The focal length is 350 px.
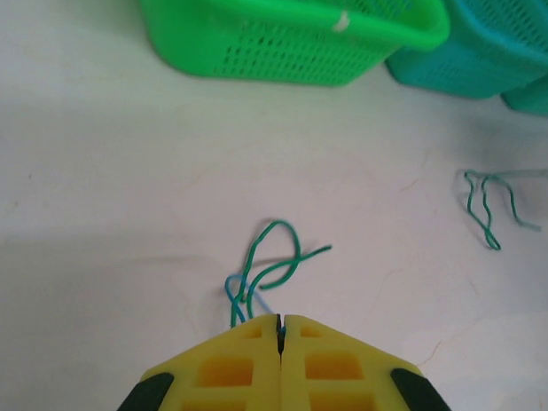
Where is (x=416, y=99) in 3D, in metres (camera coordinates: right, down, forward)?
(0.168, -0.125, 0.407)

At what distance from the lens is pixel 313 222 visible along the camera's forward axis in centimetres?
25.7

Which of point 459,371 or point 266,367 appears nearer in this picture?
point 266,367

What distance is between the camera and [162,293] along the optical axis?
0.187 metres

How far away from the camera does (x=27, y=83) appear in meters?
0.200

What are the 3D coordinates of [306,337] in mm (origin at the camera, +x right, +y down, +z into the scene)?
(7, 30, 78)

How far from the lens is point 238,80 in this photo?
0.920ft

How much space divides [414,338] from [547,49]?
43.6 centimetres

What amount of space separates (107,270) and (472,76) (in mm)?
431

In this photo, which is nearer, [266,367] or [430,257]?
[266,367]

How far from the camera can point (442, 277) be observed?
0.983 ft

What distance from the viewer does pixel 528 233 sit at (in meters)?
0.403

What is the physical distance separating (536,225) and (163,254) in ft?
1.461

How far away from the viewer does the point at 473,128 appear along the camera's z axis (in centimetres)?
45.0

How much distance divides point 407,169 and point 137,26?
265 millimetres

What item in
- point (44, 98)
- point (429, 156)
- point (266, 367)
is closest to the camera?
point (266, 367)

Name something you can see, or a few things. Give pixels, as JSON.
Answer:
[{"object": "green cable", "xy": [275, 262]}]

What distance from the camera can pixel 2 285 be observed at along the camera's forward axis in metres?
0.157
